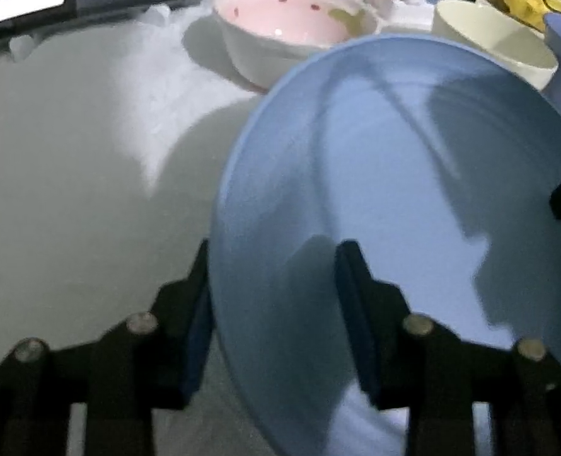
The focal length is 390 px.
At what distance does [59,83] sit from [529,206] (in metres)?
0.305

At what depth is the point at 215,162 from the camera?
0.213 m

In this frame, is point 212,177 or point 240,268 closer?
point 240,268

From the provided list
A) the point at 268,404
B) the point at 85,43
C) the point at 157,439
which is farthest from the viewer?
the point at 85,43

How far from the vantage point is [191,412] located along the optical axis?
0.446ft

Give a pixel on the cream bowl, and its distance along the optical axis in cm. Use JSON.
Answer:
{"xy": [494, 39], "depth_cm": 29.6}

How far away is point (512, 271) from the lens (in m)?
0.149

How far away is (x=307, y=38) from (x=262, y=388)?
27.6 centimetres

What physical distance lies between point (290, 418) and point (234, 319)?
0.032 metres

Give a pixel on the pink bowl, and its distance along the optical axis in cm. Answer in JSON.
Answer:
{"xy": [292, 27], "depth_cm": 28.4}

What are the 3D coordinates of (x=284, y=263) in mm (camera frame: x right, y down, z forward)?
(1, 11, 123)

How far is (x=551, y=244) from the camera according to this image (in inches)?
5.93

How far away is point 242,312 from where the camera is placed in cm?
10.4

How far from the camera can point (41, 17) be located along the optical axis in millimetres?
247

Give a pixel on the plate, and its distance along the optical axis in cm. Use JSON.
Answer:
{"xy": [418, 254], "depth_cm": 14.5}

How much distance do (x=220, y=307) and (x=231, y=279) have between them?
0.034 feet

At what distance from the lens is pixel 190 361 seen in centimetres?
8.1

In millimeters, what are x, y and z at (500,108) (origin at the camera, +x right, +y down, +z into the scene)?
(109, -55, 162)

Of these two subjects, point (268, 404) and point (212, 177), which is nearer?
point (268, 404)

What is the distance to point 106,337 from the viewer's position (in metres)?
0.076
